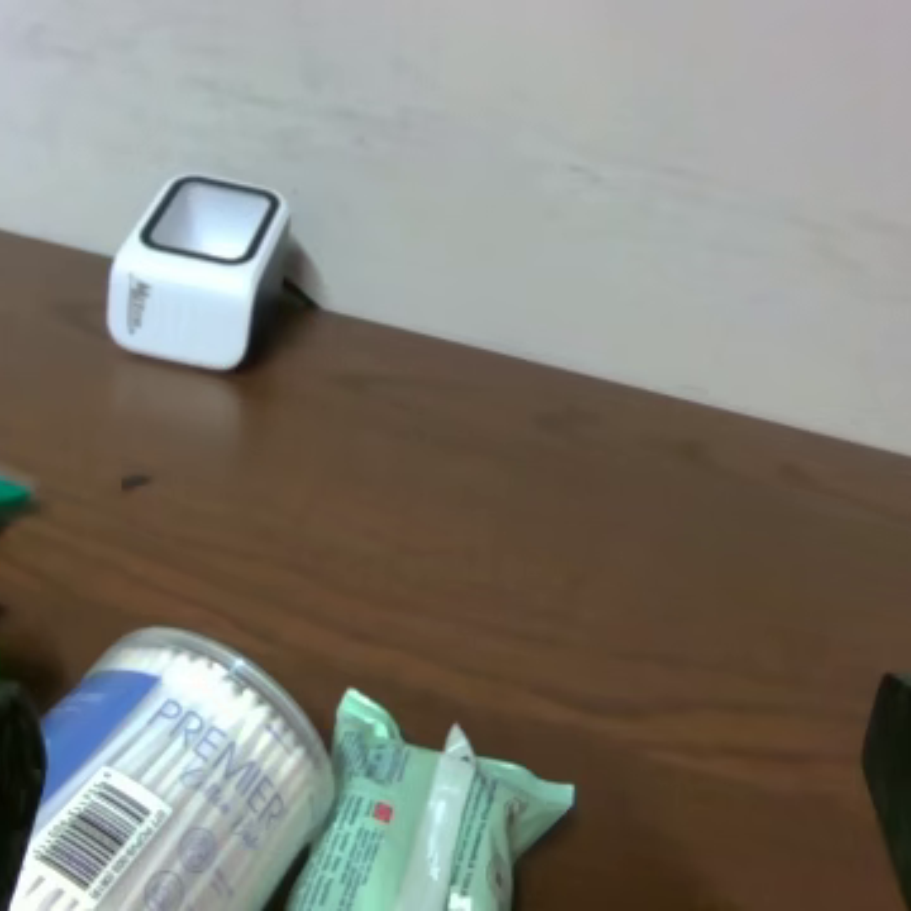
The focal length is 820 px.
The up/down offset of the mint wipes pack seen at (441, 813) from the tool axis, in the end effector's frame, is 5 inches down.
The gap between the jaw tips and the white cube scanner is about 17 inches.
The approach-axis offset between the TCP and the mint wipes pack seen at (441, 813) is 4 inches.
